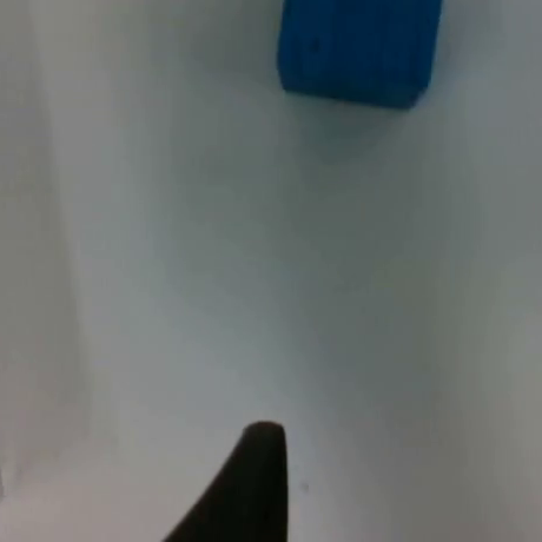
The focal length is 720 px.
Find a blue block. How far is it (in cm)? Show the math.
Pixel: (358, 34)
Endpoints: (282, 24), (435, 44)
Apparent size = √((435 - 282)² + (44 - 24)²) = 154 px
Actual size ≈ 4.7 cm
Distance = focal length × actual size / apparent size = 720 × 4.7 / 154 = 22.0 cm
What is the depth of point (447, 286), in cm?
27.4
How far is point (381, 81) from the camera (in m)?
0.224
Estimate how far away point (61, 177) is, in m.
0.272
